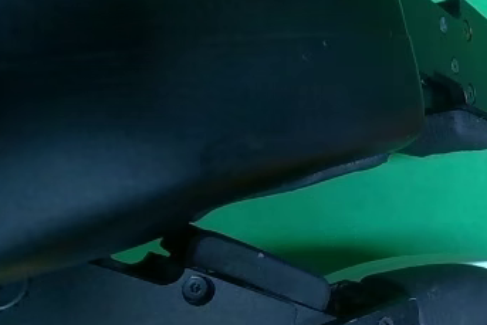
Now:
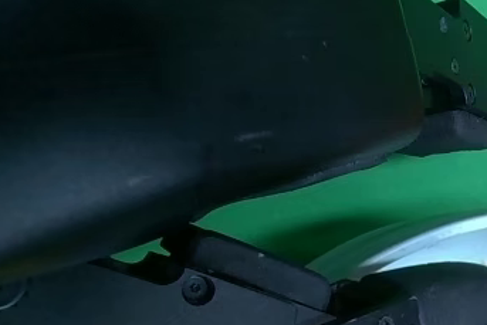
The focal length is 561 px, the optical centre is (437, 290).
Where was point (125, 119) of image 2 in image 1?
on the gripper
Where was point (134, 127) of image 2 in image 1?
on the gripper
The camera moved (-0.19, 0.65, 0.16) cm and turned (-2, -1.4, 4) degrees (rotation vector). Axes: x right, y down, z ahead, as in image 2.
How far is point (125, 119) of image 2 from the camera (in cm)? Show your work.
Match in image 1: it moves with the camera, so can't triangulate
Depth ≈ 6.4 cm
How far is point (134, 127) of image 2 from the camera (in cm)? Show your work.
Match in image 1: it moves with the camera, so can't triangulate
Depth ≈ 6.5 cm
